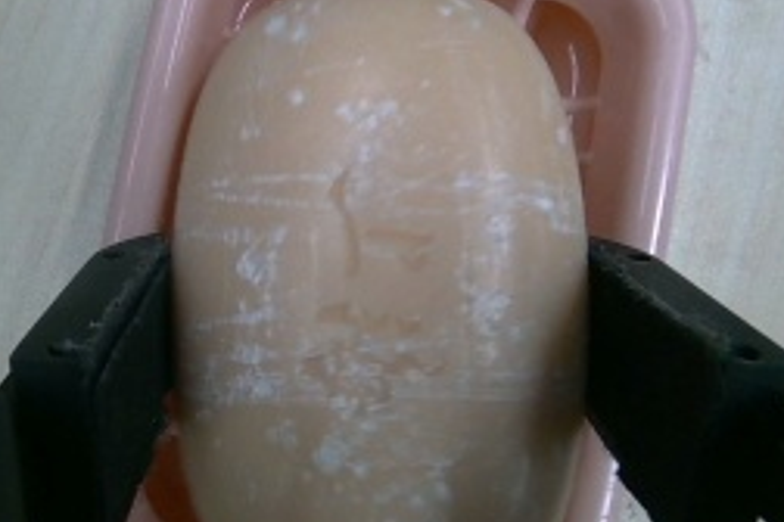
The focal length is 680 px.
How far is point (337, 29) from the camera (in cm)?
8.2
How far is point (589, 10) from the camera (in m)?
0.111
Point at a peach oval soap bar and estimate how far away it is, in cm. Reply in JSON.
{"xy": [378, 237], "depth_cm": 7.5}
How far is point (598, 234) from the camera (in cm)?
10.9
